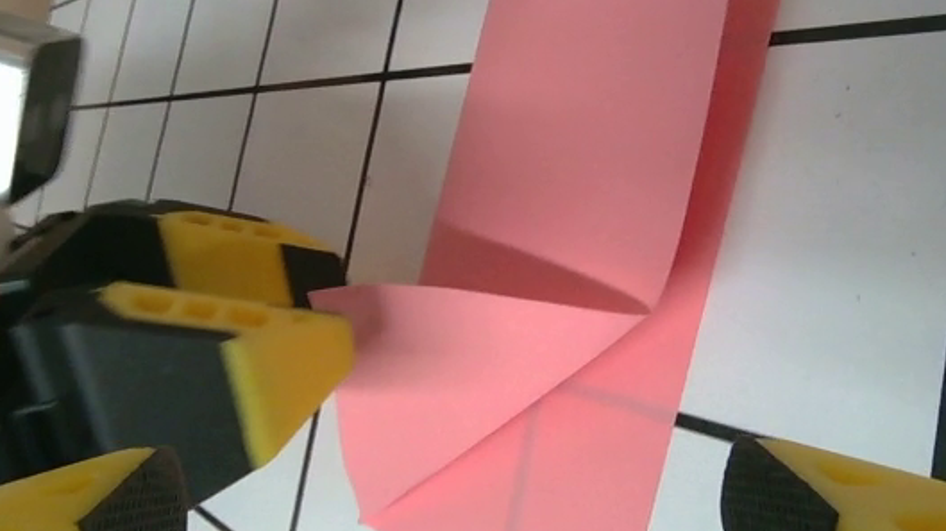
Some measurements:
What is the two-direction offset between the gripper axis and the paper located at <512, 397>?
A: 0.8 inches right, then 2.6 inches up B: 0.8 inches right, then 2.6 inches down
B
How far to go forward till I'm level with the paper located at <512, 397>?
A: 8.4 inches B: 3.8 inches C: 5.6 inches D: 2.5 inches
B
